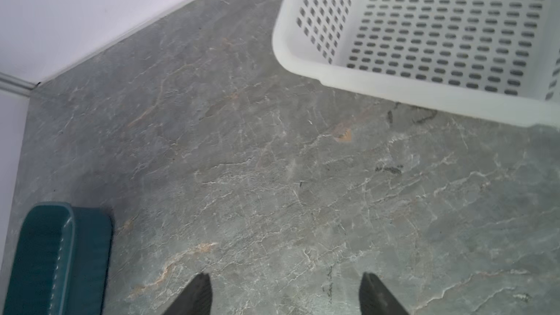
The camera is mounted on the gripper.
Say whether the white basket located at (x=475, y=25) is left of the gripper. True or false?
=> false
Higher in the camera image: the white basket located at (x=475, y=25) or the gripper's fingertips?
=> the white basket located at (x=475, y=25)
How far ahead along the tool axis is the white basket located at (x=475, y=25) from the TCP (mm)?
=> 226
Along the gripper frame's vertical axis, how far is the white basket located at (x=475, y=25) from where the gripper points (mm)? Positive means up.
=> 76
